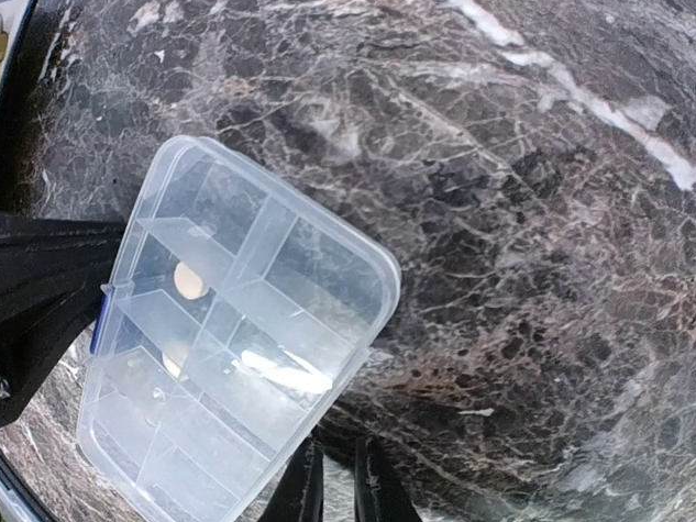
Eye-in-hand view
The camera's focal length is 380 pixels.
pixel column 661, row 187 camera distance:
6.6 centimetres
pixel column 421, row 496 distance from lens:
9.2 centimetres
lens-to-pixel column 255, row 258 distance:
9.8 centimetres
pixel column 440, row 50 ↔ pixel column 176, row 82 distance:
7.8 centimetres
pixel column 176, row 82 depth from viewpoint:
10.0 centimetres
